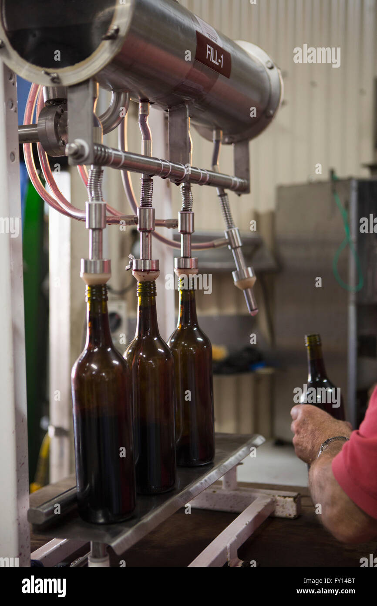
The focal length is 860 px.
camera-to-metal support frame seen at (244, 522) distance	131.8 cm.
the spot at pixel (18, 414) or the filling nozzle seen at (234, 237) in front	The spot at pixel (18, 414).
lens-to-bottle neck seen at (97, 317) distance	104.6 cm.
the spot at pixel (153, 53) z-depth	108.2 cm.
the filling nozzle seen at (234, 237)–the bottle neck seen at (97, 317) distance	36.0 cm.
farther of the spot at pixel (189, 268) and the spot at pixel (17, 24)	The spot at pixel (189, 268).
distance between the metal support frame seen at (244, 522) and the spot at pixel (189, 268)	39.9 cm.
